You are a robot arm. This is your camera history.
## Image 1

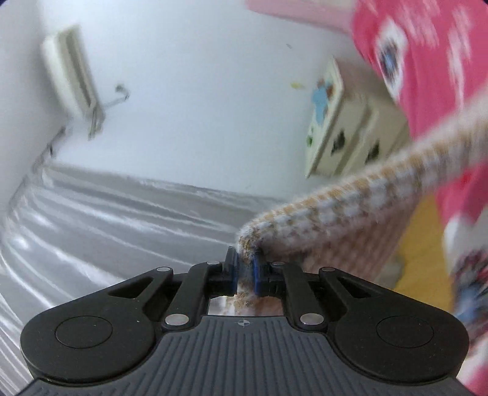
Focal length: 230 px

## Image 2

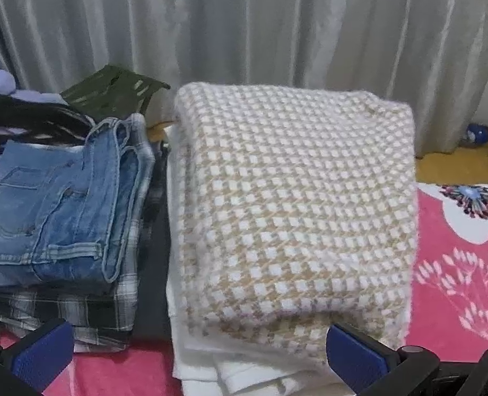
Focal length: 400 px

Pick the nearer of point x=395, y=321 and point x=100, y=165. point x=395, y=321
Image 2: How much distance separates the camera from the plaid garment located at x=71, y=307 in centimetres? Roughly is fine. roughly 33 cm
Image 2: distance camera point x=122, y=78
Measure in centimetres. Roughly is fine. roughly 109 cm
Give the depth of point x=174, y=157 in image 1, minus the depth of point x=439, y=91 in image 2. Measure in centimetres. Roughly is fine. 18 cm
